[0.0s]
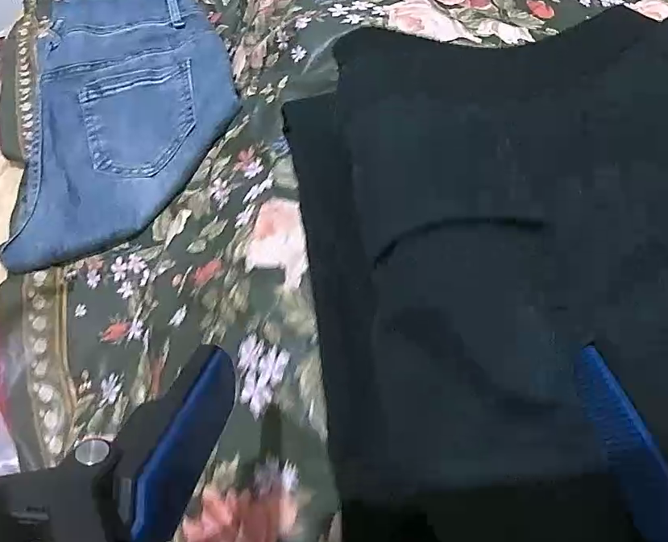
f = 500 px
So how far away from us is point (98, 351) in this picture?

approximately 31.6 cm

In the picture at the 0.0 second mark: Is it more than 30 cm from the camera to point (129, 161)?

yes

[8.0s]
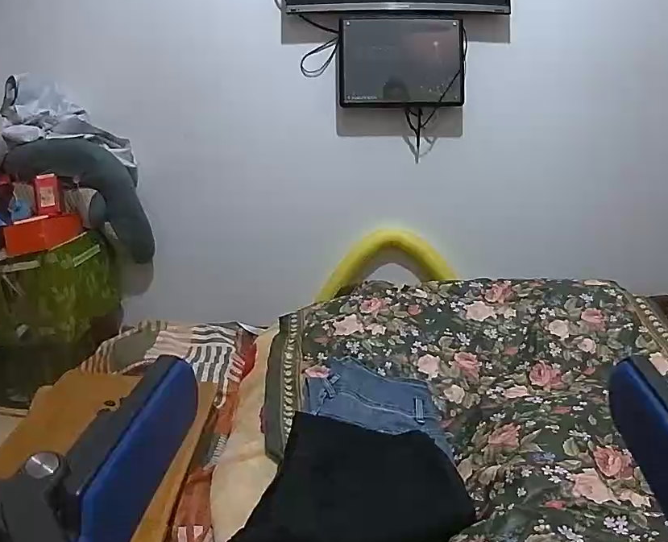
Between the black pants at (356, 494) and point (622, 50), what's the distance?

approximately 170.3 cm

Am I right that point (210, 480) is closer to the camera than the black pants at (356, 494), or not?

no

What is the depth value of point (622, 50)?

approximately 142.6 cm

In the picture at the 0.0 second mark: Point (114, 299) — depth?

approximately 34.3 cm

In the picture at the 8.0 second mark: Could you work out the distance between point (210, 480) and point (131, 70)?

approximately 141.7 cm

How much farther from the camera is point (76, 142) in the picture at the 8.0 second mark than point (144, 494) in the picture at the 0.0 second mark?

136.2 cm

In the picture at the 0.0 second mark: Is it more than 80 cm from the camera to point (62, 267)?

no

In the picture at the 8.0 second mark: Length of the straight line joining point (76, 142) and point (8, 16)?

approximately 76.2 cm

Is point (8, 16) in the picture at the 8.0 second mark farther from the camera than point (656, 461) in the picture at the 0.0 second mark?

yes

